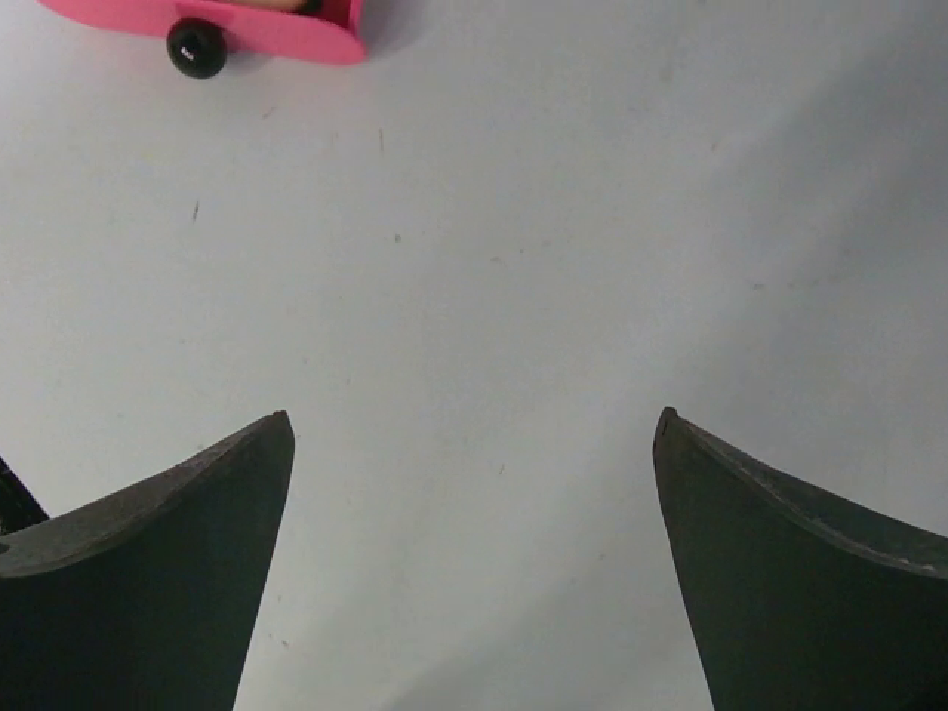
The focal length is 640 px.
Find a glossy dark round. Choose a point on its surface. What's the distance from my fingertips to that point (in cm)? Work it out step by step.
Where the fingertips would meet: pixel (471, 428), depth: about 14.9 cm
Glossy dark round: pixel (196, 37), depth: about 33.4 cm
Forward = object depth - fingertip depth = 33.4 - 14.9 = 18.5 cm
Right of the fingertips: about -14.7 cm
Down from the fingertips: about -18.5 cm
Distance = sqrt(forward^2 + right^2 + down^2) = sqrt(18.5^2 + (-14.7)^2 + (-18.5)^2) = 30.0 cm
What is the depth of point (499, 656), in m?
0.358
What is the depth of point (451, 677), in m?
0.356
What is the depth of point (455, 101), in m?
0.374
